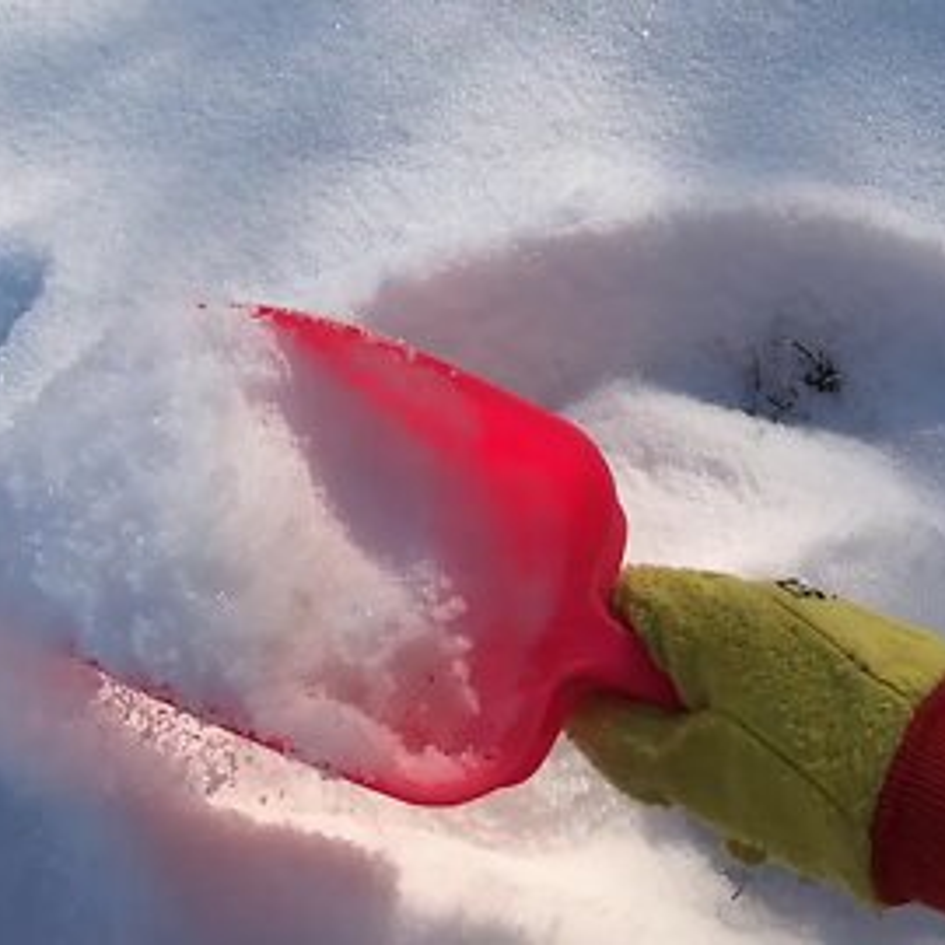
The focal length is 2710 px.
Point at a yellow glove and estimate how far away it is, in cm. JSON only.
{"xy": [768, 715], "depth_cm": 90.3}
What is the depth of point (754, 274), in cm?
107.5
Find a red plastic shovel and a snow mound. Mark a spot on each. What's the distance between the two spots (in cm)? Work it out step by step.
Red plastic shovel: pixel (481, 540), depth ≈ 96.2 cm
Snow mound: pixel (187, 554), depth ≈ 90.7 cm
Gap across the image ≈ 9.8 cm
Depth gap = 96.2 − 90.7 = 5.5 cm
Straight-line distance = √(gap across the image² + depth gap²) = √(9.8² + 5.5²) = 11.2 cm
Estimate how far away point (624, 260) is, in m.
1.063
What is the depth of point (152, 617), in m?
0.905
